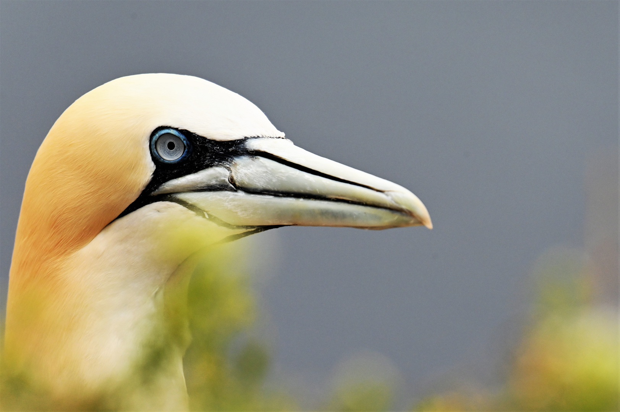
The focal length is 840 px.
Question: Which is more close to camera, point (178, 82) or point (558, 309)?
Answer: Of point (558, 309) and point (178, 82), the one nearer the lens is point (558, 309).

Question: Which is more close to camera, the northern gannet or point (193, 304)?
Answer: Of point (193, 304) and the northern gannet, the one nearer the lens is point (193, 304).

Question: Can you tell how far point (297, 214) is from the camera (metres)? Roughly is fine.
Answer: The distance from the camera to point (297, 214) is 0.42 meters.

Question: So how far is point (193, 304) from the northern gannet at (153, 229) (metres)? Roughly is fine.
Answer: Straight-line distance, point (193, 304) to the northern gannet at (153, 229): 0.18 meters.

